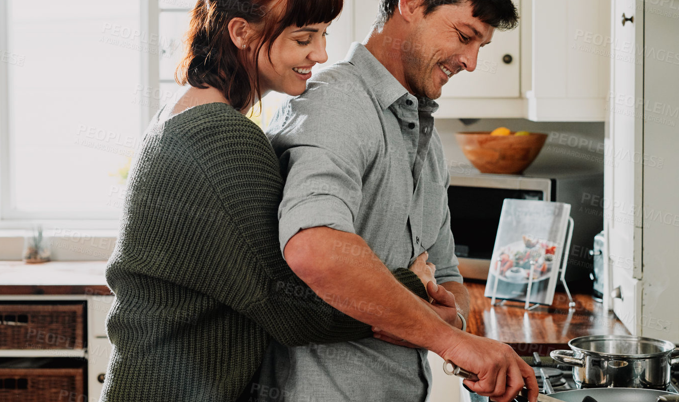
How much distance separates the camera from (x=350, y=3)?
2916 mm

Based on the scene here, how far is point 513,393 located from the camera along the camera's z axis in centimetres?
109

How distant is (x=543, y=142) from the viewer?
2667 millimetres

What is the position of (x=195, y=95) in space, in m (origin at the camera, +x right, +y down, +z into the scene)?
(-0.22, -0.16, 1.21)

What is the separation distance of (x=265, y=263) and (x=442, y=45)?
0.45 m

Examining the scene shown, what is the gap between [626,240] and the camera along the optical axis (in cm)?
198

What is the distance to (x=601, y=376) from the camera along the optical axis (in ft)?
4.69

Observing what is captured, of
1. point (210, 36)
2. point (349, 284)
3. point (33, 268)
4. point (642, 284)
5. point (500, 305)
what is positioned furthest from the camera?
point (33, 268)

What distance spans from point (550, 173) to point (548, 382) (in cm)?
154

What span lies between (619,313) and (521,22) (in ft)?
3.53

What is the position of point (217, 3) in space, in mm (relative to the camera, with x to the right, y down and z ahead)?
(-187, -303, 1231)

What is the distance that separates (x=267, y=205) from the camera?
1.05m

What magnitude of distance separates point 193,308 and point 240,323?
0.25 ft

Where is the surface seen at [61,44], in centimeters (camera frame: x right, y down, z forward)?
(-117, -66, 343)

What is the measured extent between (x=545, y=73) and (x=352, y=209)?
1.50 meters

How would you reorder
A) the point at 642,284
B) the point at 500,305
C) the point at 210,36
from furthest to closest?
the point at 500,305, the point at 642,284, the point at 210,36

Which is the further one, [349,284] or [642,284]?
[642,284]

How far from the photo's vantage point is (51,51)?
3.43 metres

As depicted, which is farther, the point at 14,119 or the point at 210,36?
the point at 14,119

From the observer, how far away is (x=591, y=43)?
2312mm

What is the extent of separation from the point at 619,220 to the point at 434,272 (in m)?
0.87

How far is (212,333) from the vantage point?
1.10 metres

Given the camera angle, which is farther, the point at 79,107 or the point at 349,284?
the point at 79,107
